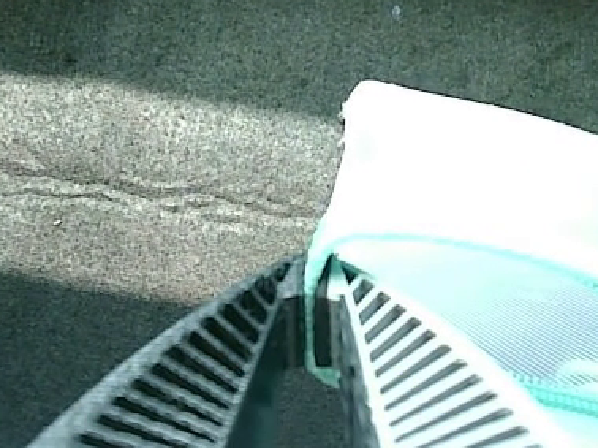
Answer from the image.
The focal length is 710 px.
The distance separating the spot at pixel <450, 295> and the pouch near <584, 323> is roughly 3.2 centimeters.
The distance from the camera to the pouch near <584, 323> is 15.5 centimeters.
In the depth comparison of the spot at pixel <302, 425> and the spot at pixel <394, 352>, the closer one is the spot at pixel <394, 352>.
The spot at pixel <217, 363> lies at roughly 10.6 centimeters from the camera.
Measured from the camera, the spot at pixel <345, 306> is 12.4 centimeters away.
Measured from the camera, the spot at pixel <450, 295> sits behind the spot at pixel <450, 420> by 6.1 centimeters.
